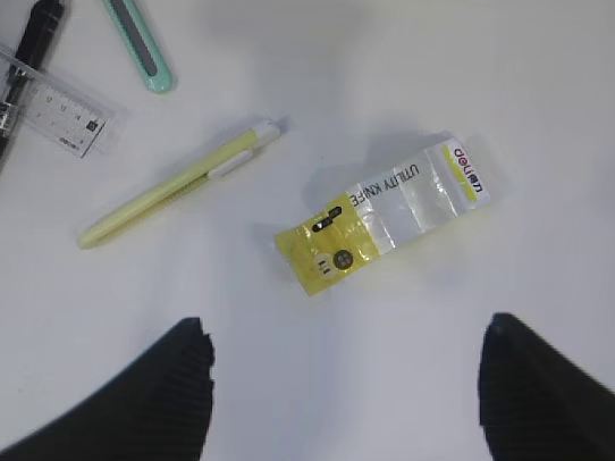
Would the tool's pointing direction hit within 40 mm of the yellow-green pen at pixel 235,151?
no
Along the direction of approach, how far does the yellow-green pen at pixel 235,151 lie ahead of the tips?
199 mm
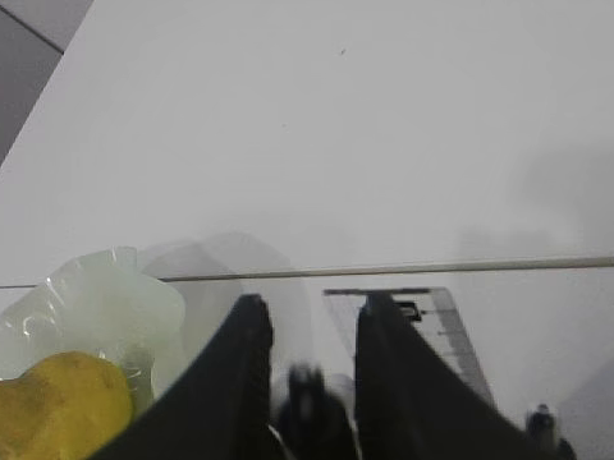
Along the direction of approach, how far does the pear at pixel 45,421 lie ahead of the tips?
145 mm
